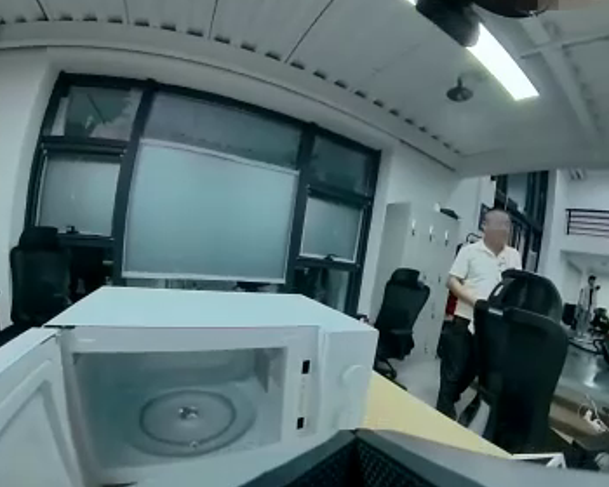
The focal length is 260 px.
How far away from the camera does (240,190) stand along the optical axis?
2.737m

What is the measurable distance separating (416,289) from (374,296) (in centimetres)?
75.2

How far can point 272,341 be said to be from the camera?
34.2 cm

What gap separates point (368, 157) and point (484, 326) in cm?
284.4

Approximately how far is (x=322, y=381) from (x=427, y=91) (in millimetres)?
2889

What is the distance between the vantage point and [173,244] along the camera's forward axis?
248.3cm

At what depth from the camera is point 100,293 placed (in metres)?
0.401

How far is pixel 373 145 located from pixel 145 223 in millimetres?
2634

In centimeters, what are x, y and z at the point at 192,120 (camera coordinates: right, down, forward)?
(-110.3, -122.8, 254.9)

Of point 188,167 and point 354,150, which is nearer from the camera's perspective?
point 188,167

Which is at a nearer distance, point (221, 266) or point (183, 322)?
point (183, 322)

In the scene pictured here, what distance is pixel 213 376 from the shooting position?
524 mm

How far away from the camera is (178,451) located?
0.995 feet

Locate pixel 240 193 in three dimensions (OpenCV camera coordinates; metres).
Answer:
(-0.642, -0.510, 2.736)

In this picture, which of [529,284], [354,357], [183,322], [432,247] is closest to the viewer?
[183,322]

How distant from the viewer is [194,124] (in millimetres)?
2559

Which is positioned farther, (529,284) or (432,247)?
(432,247)

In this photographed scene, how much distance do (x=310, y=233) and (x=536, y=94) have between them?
95.90 inches

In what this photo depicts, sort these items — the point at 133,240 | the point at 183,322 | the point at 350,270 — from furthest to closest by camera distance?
1. the point at 350,270
2. the point at 133,240
3. the point at 183,322

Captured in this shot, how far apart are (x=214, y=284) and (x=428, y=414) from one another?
2.446 m

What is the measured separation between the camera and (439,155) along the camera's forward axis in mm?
3213

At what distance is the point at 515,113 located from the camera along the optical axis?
214.2cm

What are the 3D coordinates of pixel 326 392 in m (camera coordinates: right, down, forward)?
(0.028, 0.219, 0.347)
